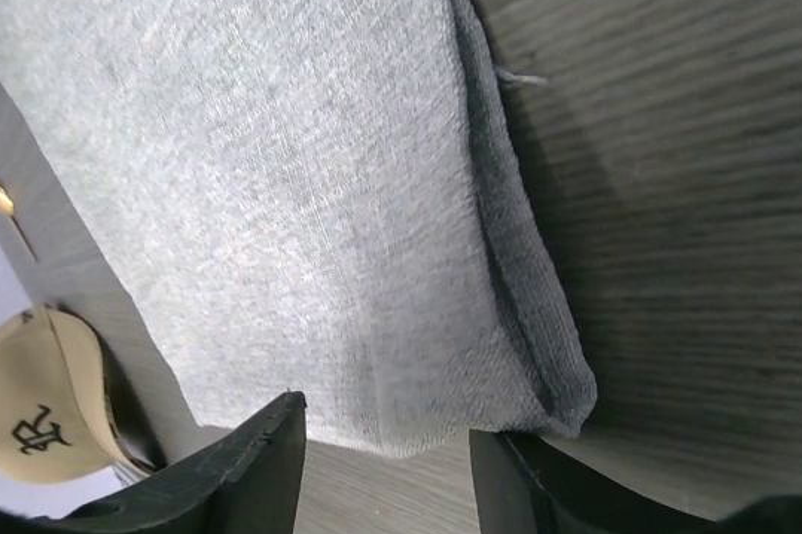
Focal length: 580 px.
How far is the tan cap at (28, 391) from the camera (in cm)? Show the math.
Physical size ≈ 15.9 cm
Edges: (4, 325), (63, 481)
Apparent size = √((63 - 4)² + (481 - 325)²) = 167 px
Depth = focal length · physical size / apparent size = 580 · 15.9 / 167 = 55.2 cm
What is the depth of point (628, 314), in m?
0.108
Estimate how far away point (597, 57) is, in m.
0.091
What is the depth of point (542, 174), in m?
0.108
